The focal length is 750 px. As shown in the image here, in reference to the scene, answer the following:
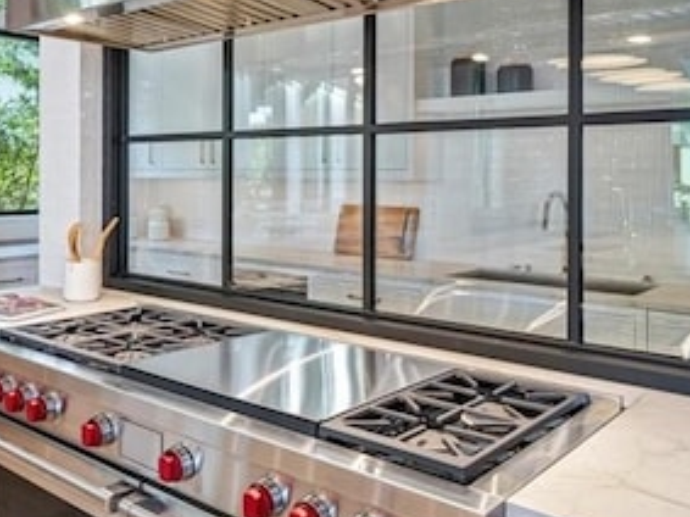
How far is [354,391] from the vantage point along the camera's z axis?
147cm

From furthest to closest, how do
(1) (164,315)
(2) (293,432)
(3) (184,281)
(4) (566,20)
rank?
1. (3) (184,281)
2. (1) (164,315)
3. (4) (566,20)
4. (2) (293,432)

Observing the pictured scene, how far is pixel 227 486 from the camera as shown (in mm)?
1321

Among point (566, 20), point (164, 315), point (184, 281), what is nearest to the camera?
point (566, 20)

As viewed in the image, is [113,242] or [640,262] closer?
[640,262]

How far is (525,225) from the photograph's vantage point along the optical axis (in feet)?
7.12

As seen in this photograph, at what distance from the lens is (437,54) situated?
7.13 ft

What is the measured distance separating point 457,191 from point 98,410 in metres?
1.22

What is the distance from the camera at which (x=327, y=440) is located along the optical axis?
124 centimetres

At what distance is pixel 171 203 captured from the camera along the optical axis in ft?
8.42

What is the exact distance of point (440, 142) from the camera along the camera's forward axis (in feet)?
7.33

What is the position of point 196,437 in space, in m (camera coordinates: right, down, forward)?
(-0.27, 0.32, 1.35)

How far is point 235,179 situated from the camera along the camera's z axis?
94.2 inches

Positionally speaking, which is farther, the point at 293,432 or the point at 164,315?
the point at 164,315

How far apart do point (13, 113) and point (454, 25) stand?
10.1ft

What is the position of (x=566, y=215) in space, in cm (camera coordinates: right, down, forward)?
(47, -10, 181)

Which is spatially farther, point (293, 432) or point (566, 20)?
point (566, 20)

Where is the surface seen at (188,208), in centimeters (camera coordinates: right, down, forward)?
(-54, -17, 252)

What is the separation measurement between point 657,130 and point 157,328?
4.07ft

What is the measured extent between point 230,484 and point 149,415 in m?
0.21

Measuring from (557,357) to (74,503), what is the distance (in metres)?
1.06

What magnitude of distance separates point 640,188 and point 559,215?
28 centimetres

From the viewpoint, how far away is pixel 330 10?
177 cm
